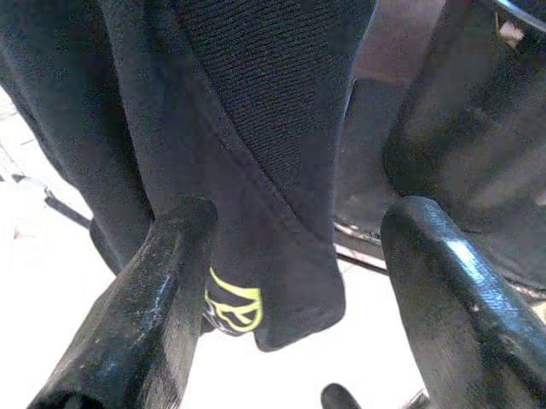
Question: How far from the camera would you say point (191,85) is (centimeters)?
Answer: 9.8 cm.

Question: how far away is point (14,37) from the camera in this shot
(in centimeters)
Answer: 9.5 cm.

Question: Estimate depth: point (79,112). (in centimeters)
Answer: 11.1 cm.

